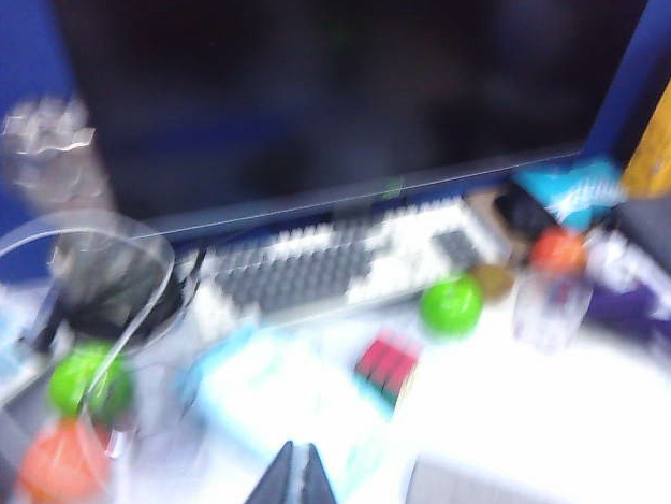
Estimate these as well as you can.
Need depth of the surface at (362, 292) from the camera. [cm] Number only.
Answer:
65.3
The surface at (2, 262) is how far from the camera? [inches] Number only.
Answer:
24.0
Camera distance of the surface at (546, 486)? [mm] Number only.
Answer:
499
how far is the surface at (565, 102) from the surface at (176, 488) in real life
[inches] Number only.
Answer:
25.0
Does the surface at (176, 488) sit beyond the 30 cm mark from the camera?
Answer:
Yep
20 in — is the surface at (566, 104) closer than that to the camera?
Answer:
Nope
